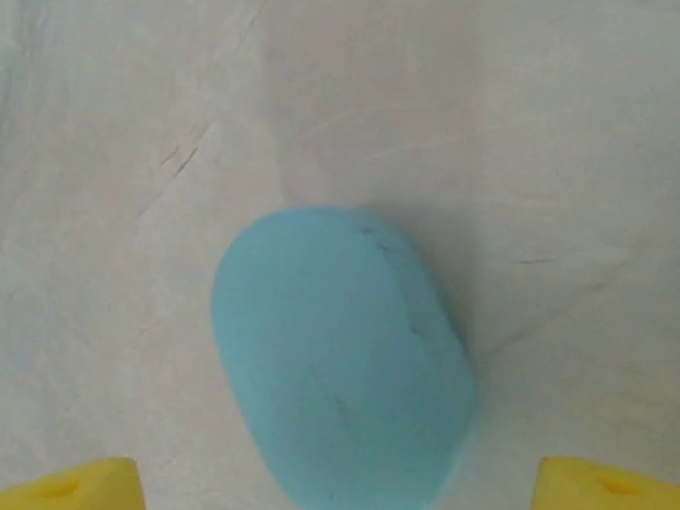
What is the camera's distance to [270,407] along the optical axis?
0.353 ft

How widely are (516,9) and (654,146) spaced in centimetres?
3.3

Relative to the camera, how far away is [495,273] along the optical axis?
0.366 feet

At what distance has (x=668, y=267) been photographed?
0.10 meters

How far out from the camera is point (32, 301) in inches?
7.37

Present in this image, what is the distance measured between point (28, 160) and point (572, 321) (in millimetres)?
160

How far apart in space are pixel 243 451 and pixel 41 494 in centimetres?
7.7

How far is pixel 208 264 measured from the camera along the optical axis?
147 millimetres

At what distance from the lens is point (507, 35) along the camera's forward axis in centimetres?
10.5

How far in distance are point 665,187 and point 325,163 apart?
64 millimetres

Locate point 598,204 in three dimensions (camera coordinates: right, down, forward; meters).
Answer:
(0.044, -0.009, 0.101)

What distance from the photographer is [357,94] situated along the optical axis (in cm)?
12.2

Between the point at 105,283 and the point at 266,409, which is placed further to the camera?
the point at 105,283

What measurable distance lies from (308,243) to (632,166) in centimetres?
5.5

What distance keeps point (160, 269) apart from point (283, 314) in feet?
0.21

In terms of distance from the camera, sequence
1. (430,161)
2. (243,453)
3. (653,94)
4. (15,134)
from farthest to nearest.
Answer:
1. (15,134)
2. (243,453)
3. (430,161)
4. (653,94)

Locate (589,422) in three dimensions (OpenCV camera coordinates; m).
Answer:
(0.045, 0.030, 0.106)

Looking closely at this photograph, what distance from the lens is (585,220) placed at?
10.3 centimetres

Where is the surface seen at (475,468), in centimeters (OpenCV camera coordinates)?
(2.7, 4.3, 11.8)

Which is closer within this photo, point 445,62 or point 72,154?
point 445,62

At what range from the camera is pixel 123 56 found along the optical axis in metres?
0.15

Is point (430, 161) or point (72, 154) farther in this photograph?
point (72, 154)

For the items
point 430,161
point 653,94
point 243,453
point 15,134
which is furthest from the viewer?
point 15,134
